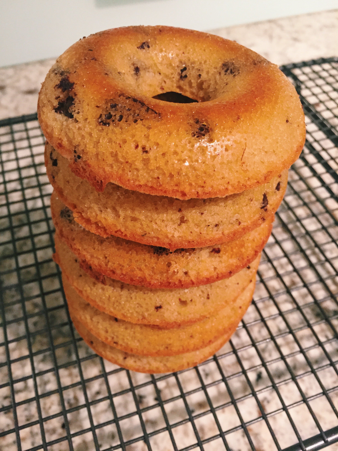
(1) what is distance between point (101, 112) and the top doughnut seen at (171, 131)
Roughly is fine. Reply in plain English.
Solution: That's roughly 2 cm.
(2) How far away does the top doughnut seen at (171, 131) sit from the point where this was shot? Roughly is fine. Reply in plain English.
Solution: Approximately 15 cm.
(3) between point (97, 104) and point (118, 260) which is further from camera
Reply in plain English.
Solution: The more distant is point (118, 260).
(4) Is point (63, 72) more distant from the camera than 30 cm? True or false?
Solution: False.
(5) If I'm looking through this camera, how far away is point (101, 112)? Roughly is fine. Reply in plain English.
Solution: Around 15 cm.
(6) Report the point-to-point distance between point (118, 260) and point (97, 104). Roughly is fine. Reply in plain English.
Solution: Around 6 cm.
